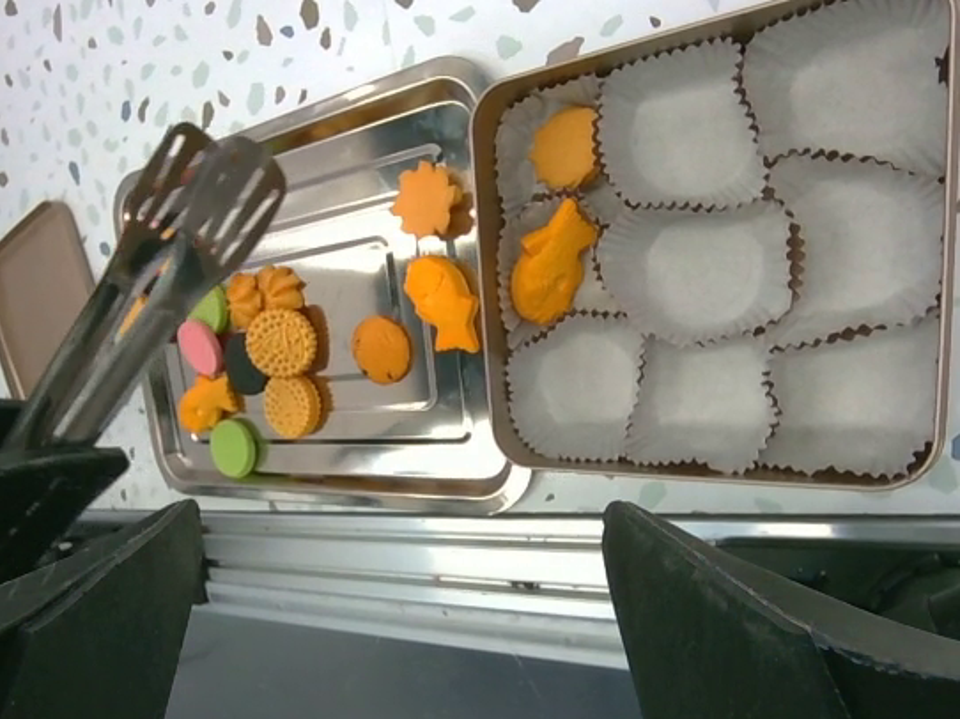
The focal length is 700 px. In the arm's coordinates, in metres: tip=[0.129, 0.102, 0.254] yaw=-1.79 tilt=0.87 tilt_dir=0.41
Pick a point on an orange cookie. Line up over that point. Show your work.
Orange cookie: at (379, 346)
Where the gripper would land: (687, 389)
Error right in the image ≈ -0.186 m
Error up in the image ≈ 0.012 m
Image right, in the arm's axes = (cos(yaw), sin(yaw)) = (cos(-1.79), sin(-1.79)) = (-0.217, -0.976)
Image up, in the arm's axes = (-sin(yaw), cos(yaw)) = (0.976, -0.217)
Move = error right × image right + error up × image up = -0.186 × (-0.217, -0.976) + 0.012 × (0.976, -0.217) = (0.052, 0.179) m
Target = tip + move = (0.129, 0.102) + (0.052, 0.179) = (0.181, 0.281) m
Distance to move = √(0.052² + 0.179²) = 0.186 m
Lined up already (within 0.02 m)? 0.186 ≥ 0.02, so no
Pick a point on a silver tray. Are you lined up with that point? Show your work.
Silver tray: at (411, 443)
Where the gripper would land: (687, 389)
Error right in the image ≈ -0.168 m
Error up in the image ≈ -0.050 m
Image right, in the arm's axes = (cos(yaw), sin(yaw)) = (cos(-1.79), sin(-1.79)) = (-0.217, -0.976)
Image up, in the arm's axes = (-sin(yaw), cos(yaw)) = (0.976, -0.217)
Move = error right × image right + error up × image up = -0.168 × (-0.217, -0.976) + (-0.050) × (0.976, -0.217) = (-0.012, 0.175) m
Target = tip + move = (0.129, 0.102) + (-0.012, 0.175) = (0.117, 0.277) m
Distance to move = √((-0.012)² + 0.175²) = 0.175 m
Lined up (within 0.02 m)? 0.175 ≥ 0.02, so no
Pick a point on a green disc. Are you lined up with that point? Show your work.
Green disc: at (234, 443)
Where the gripper would land: (687, 389)
Error right in the image ≈ -0.325 m
Error up in the image ≈ -0.068 m
Image right, in the arm's axes = (cos(yaw), sin(yaw)) = (cos(-1.79), sin(-1.79)) = (-0.217, -0.976)
Image up, in the arm's axes = (-sin(yaw), cos(yaw)) = (0.976, -0.217)
Move = error right × image right + error up × image up = -0.325 × (-0.217, -0.976) + (-0.068) × (0.976, -0.217) = (0.004, 0.332) m
Target = tip + move = (0.129, 0.102) + (0.004, 0.332) = (0.133, 0.434) m
Distance to move = √(0.004² + 0.332²) = 0.332 m
Lined up (within 0.02 m)? 0.332 ≥ 0.02, so no
